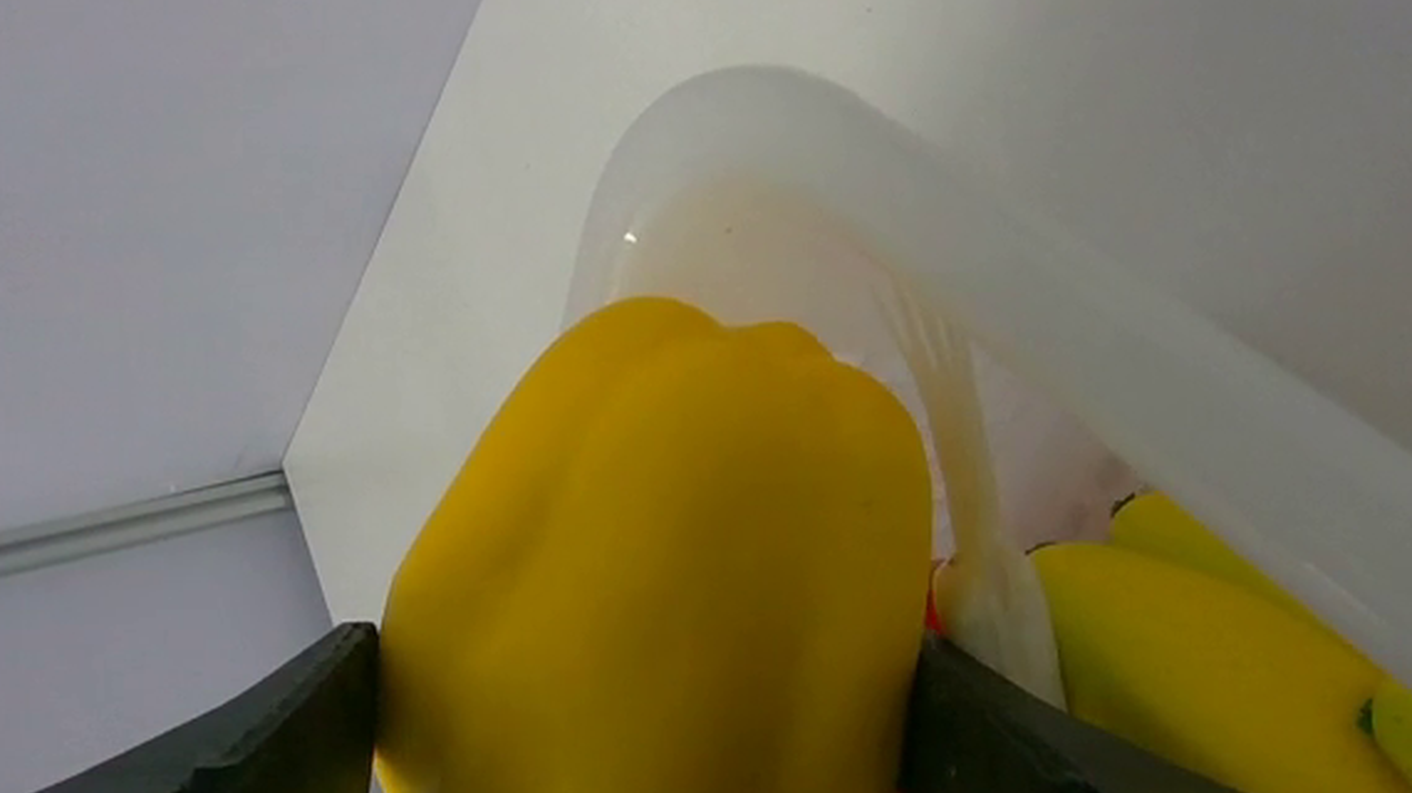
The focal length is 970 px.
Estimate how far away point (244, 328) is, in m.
0.558
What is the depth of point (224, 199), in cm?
42.8
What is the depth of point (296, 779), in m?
0.093
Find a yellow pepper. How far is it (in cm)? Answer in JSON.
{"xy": [679, 536], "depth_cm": 10.6}
